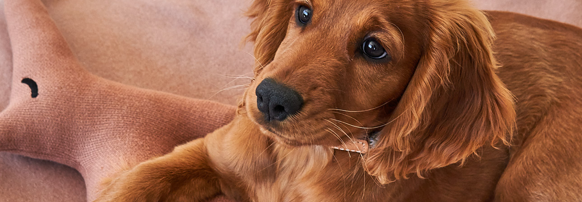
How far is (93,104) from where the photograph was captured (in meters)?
2.64

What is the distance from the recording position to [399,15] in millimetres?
2033

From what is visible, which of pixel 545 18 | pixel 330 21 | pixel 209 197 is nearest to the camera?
pixel 330 21

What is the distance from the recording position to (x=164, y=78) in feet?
10.7

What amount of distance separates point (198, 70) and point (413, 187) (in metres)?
1.27

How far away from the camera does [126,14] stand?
3517 millimetres

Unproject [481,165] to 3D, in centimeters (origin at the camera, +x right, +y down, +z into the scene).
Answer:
(69, 24, 265)

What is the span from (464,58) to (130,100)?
1.26 meters

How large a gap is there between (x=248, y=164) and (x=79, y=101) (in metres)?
0.70

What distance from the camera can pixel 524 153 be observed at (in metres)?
2.63

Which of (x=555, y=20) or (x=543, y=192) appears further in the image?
(x=555, y=20)

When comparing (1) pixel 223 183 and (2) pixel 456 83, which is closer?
(2) pixel 456 83

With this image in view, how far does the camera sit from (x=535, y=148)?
260 cm

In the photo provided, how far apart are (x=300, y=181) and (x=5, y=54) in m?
1.54

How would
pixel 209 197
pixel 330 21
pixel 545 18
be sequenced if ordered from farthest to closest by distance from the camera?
pixel 545 18 → pixel 209 197 → pixel 330 21

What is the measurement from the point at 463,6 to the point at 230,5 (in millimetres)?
1704

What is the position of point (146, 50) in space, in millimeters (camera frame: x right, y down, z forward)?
(-682, -239, 3362)

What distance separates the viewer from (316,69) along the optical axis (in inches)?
76.8

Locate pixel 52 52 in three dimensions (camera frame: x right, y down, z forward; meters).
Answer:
(-0.95, -0.19, 2.80)

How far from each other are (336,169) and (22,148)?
117cm

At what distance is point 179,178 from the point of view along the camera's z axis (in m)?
2.47

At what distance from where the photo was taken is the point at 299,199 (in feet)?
7.88

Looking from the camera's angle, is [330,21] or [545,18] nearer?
[330,21]
